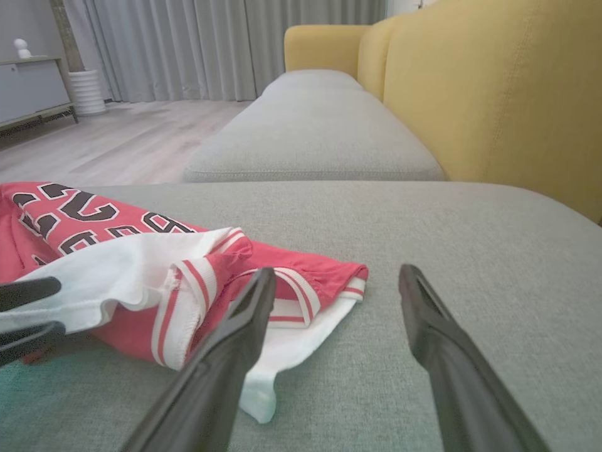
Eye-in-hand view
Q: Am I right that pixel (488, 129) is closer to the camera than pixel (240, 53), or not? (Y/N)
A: Y
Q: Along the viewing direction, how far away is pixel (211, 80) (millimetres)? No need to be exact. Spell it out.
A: three thousand five hundred eighty-three millimetres
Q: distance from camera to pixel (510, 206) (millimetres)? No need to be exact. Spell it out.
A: three hundred sixty-nine millimetres
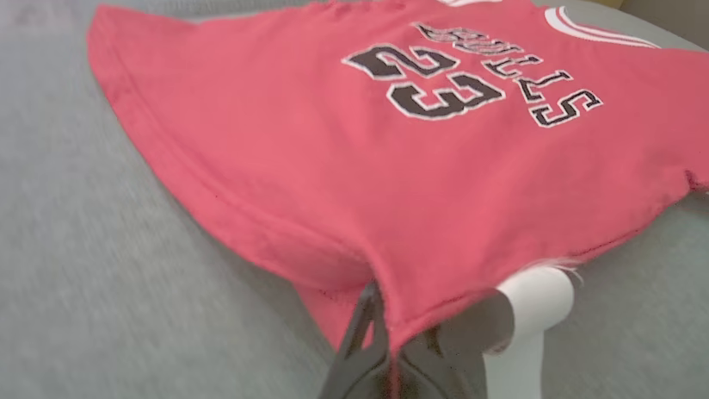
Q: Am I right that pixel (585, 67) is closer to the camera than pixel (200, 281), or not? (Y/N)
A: N
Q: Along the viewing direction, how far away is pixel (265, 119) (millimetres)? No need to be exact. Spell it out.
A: two hundred thirty-five millimetres
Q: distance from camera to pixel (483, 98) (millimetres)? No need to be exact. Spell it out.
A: two hundred seventy-five millimetres
